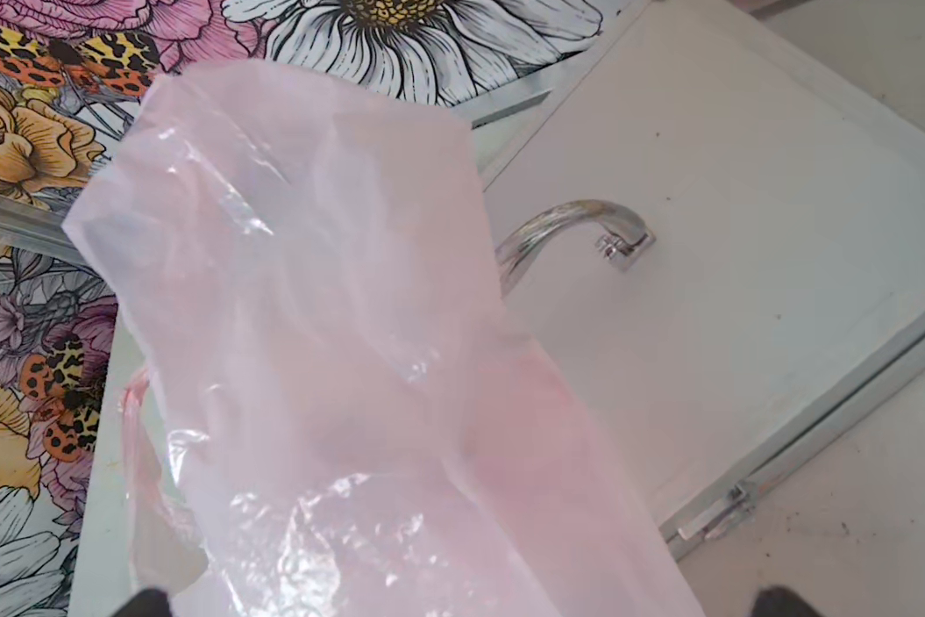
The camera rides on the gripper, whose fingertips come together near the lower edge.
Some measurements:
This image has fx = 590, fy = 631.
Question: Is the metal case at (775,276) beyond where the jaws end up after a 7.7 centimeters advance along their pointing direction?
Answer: Yes.

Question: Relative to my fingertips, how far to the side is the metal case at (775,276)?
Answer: Right: 0.101 meters.

